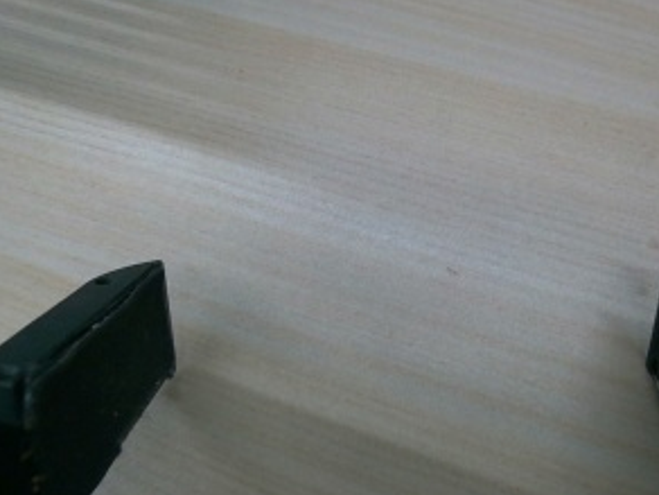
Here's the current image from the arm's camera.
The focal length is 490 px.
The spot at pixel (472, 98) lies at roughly 12 centimetres from the camera.
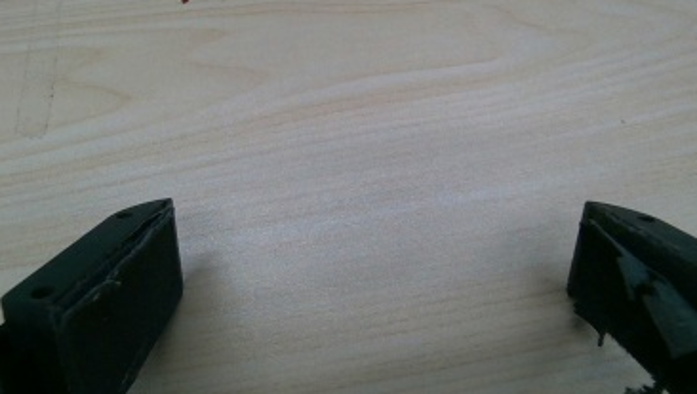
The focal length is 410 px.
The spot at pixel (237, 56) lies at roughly 14 centimetres from the camera.
